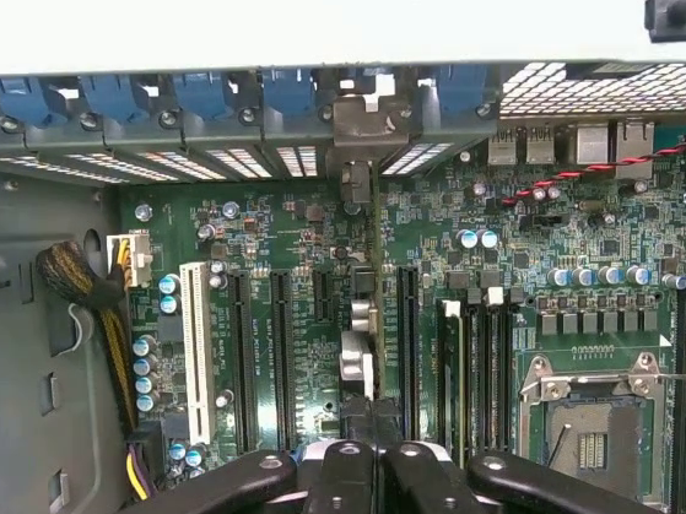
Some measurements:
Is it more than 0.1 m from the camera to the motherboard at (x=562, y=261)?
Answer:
Yes.
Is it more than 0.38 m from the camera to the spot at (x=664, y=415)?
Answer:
No.
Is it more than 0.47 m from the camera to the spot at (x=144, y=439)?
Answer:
No.
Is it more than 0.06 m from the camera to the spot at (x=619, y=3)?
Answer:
Yes.
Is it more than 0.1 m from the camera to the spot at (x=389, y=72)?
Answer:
Yes.
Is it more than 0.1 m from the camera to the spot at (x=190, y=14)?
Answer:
No.
